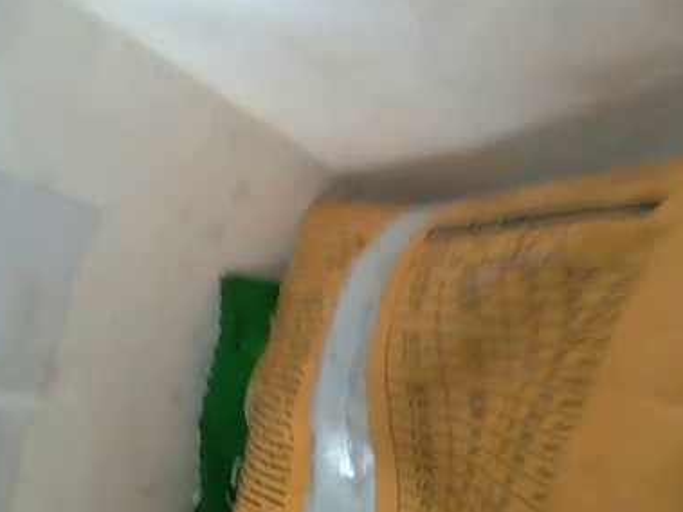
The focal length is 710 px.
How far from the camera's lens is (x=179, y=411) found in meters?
0.173

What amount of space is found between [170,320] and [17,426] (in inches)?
1.61

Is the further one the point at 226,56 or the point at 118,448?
the point at 118,448

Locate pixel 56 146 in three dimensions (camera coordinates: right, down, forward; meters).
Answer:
(-0.049, -0.018, 0.126)

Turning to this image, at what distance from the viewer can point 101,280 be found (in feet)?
0.474

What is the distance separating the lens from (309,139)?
16.7 cm

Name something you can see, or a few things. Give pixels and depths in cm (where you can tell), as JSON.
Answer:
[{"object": "orange snack packet", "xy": [523, 417]}, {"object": "green packet", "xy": [222, 417], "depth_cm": 17.7}]

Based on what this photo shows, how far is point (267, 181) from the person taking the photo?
0.567 ft

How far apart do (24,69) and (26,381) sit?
57 mm

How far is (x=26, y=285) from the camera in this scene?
0.131 m

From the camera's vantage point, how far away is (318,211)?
0.612 feet

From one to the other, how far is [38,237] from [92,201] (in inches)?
0.47

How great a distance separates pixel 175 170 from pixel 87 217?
2.1 cm

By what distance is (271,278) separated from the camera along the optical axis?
19.2 centimetres

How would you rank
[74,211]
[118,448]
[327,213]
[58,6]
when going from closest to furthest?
[58,6] → [74,211] → [118,448] → [327,213]

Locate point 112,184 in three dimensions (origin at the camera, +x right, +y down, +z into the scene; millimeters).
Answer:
(-43, -13, 138)

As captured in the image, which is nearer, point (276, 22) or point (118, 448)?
point (276, 22)

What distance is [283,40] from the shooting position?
0.121 m
